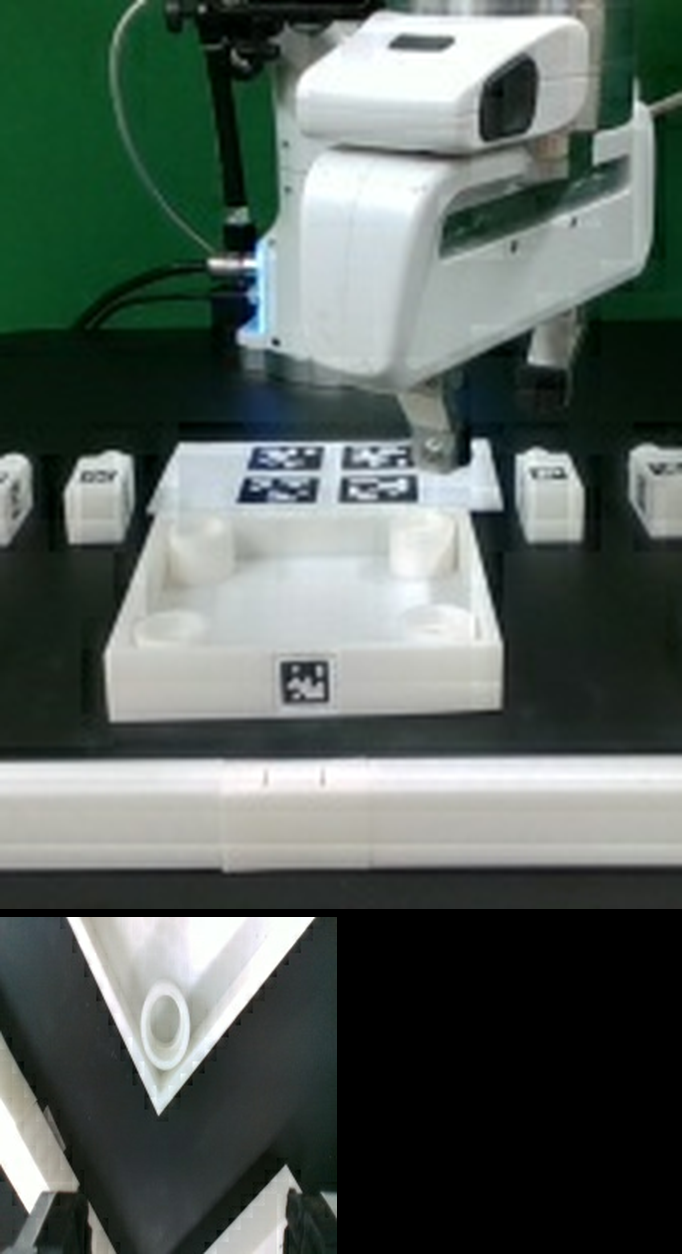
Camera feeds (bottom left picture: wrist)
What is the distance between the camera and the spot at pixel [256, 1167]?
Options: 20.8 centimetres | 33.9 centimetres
20.8 centimetres
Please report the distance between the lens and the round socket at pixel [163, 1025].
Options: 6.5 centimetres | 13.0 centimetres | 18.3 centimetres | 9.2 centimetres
18.3 centimetres
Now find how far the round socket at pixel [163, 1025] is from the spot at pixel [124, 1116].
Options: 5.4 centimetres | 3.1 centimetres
5.4 centimetres
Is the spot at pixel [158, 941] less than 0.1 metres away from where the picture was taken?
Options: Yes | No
No
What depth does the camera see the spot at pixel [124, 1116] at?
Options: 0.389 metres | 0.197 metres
0.197 metres
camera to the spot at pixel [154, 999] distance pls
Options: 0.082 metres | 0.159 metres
0.159 metres
